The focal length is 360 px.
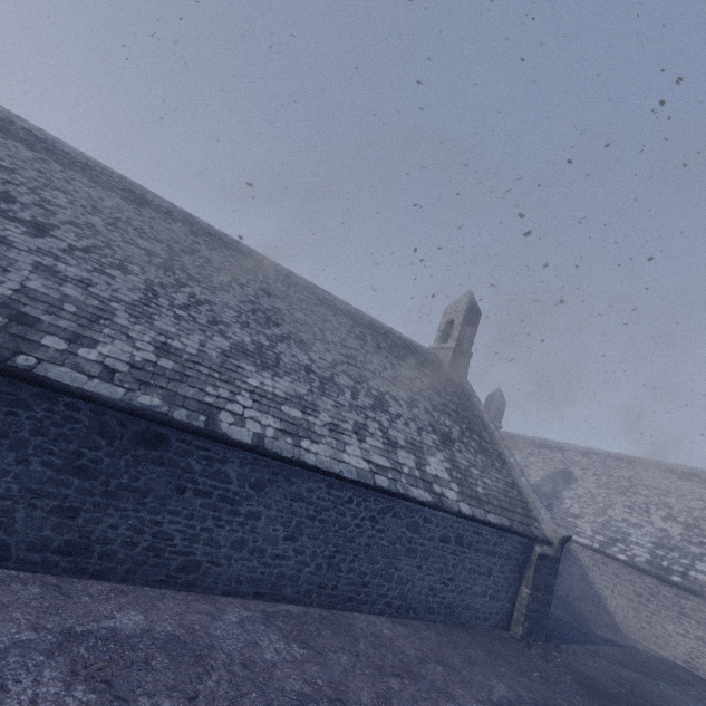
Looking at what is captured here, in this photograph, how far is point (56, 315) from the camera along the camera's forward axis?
6.65 meters

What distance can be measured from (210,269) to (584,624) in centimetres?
2018

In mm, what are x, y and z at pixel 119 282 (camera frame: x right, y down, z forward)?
(-5368, -1614, 8232)

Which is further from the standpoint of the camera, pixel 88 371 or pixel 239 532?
pixel 239 532

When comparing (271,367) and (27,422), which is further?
(271,367)

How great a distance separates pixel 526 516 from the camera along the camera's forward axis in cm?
1190

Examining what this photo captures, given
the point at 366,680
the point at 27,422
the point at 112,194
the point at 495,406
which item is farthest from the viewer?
the point at 495,406

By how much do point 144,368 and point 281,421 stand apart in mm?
3005

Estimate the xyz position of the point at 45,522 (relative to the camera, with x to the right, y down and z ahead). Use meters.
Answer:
(-4.98, 2.75, 5.80)

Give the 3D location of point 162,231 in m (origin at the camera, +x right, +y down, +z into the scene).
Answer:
(-5.98, -3.81, 11.21)

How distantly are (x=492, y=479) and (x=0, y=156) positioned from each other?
672 inches

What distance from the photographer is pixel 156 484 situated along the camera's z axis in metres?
6.56

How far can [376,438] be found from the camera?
9.92 m

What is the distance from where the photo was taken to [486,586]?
10.5 metres

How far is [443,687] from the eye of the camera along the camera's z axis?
6764mm

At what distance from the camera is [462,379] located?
17525 mm

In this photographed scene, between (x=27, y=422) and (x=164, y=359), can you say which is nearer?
(x=27, y=422)

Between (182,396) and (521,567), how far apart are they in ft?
36.9

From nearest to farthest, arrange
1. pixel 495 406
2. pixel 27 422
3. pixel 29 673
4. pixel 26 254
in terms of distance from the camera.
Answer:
1. pixel 29 673
2. pixel 27 422
3. pixel 26 254
4. pixel 495 406

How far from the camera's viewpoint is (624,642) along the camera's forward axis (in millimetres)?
14266

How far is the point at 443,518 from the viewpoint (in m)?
9.78

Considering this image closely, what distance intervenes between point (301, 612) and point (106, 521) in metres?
4.29

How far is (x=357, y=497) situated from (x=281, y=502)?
1873 millimetres
